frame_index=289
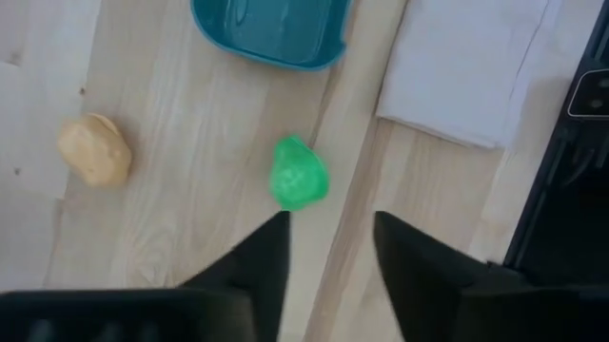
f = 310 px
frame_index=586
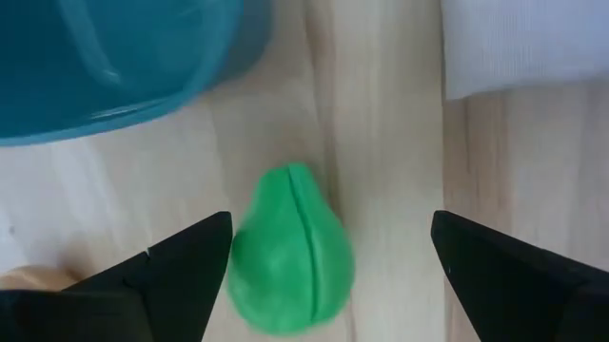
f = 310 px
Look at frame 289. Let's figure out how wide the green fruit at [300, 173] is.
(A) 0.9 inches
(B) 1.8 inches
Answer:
B
